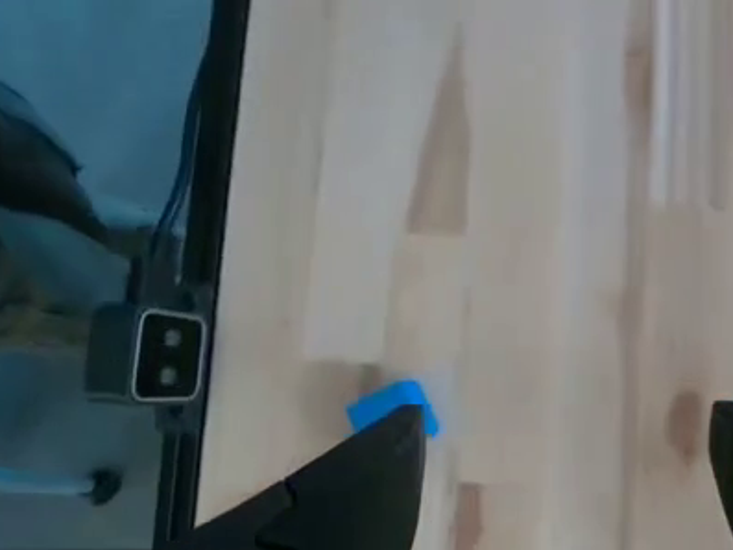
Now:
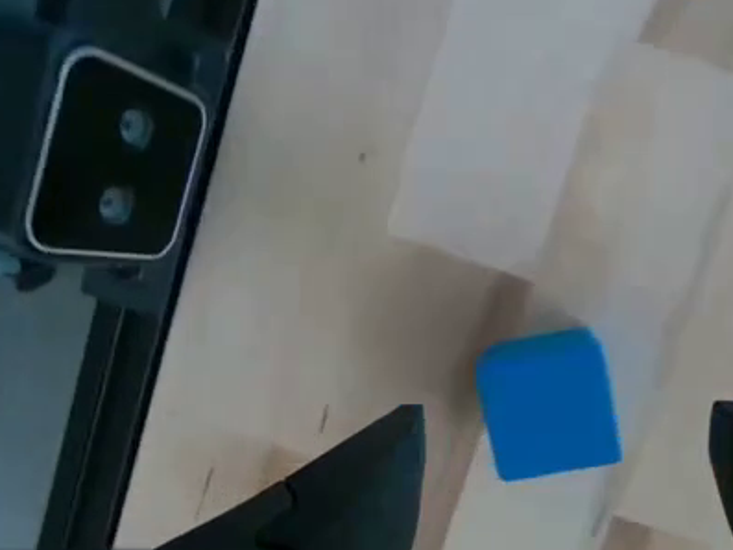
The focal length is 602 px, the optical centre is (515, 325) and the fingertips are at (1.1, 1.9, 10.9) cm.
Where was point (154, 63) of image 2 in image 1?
[177, 305]
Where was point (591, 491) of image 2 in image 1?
[442, 469]
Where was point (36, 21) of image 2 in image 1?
[127, 304]
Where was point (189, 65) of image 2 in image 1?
[192, 300]
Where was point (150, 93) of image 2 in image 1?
[177, 321]
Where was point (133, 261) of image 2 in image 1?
[180, 401]
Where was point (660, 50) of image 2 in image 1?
[419, 235]
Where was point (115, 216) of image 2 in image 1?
[168, 382]
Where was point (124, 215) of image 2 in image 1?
[172, 380]
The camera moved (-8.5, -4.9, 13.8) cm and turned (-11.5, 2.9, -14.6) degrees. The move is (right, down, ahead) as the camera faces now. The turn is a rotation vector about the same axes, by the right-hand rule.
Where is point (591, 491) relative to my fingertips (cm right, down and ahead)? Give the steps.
Same point in image 1: (442, 469)
Lens distortion: small
With the camera's turn undone = (442, 469) rotated by (11.5, -2.9, 14.6) degrees = (395, 321)
Disparity in x = 395 − 591 = -196 px
Pixels from centre = 395 − 515 = -120 px
Depth = (focal length × move right − pixels from centre × move ahead) / disparity = (602 × (-8.5) − (-120) × 13.8) / (-196) = (-5117 − (-1656)) / (-196) = -3461 / (-196) = 17.7 cm
Right of the camera = (x − centre x) × depth / focal length = (591 − 515) × 17.7 / 602 = 2.2 cm
Down from the camera = (y − centre y) × depth / focal length = (491 − 325) × 17.7 / 602 = 4.9 cm
Offset = (right, down, depth) − fingertips = (2.2, 4.9, 17.7) − (1.1, 1.9, 10.9) = (1.1, 3.0, 6.8) cm
Between the fingers? no
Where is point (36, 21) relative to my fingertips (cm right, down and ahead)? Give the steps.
Same point in image 1: (127, 304)
Lens distortion: too large to triangulate
Depth by eye ≈ 11.0 cm
Right of the camera ≈ -8.9 cm
Down from the camera ≈ -5.6 cm
Offset = (right, down, depth) − fingertips = (-8.9, -5.6, 11.0) − (1.1, 1.9, 10.9) = (-10.0, -7.5, 0.1) cm
Between the fingers? no
